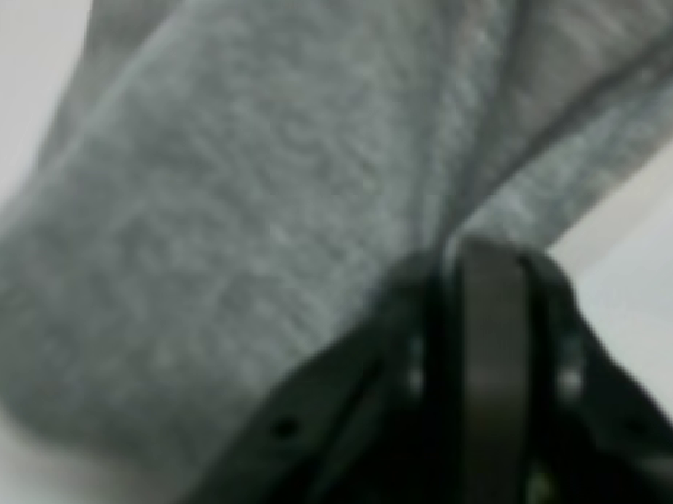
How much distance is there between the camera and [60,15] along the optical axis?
16.8cm

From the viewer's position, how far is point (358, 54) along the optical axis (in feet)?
0.416

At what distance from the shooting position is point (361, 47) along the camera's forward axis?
0.127m

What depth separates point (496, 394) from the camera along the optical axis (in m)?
0.089

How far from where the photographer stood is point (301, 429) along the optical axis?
8.5cm

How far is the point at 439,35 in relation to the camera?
12.6cm

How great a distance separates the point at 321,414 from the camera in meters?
0.087

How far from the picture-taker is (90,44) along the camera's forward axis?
0.164 m

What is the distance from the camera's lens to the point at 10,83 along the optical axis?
167 millimetres
